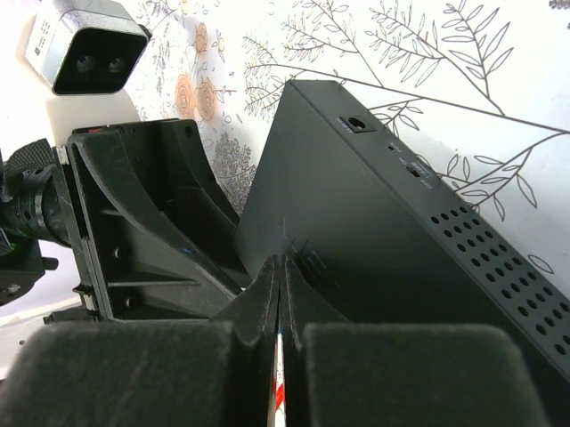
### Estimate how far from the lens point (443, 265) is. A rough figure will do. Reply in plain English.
Depth: 9 cm.

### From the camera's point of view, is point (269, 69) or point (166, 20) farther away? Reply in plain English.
Point (166, 20), I'd say.

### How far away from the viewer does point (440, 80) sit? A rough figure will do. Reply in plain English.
I'd estimate 11 cm.

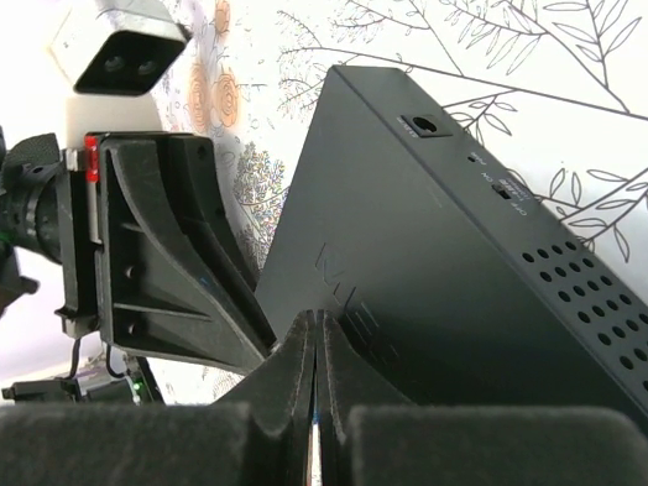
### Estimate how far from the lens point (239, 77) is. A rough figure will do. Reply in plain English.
Depth: 23 cm.

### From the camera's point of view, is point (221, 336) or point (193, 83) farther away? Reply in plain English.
Point (193, 83), I'd say.

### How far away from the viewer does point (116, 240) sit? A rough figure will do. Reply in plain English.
I'd estimate 22 cm.

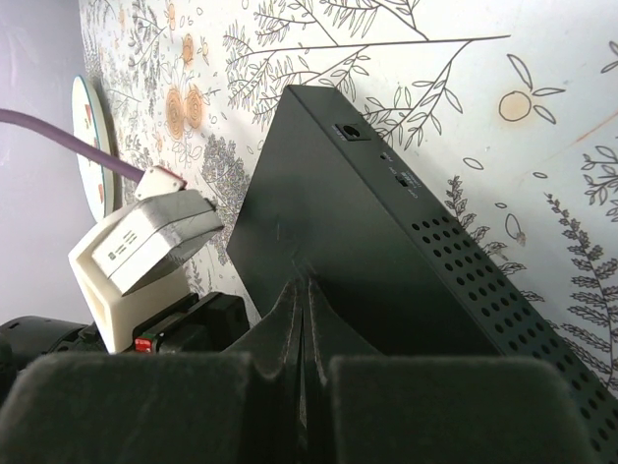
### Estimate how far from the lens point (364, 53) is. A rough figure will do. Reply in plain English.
Depth: 14 cm.

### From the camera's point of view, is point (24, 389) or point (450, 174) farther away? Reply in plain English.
Point (450, 174), I'd say.

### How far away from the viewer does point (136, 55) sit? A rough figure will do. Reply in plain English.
I'd estimate 36 cm.

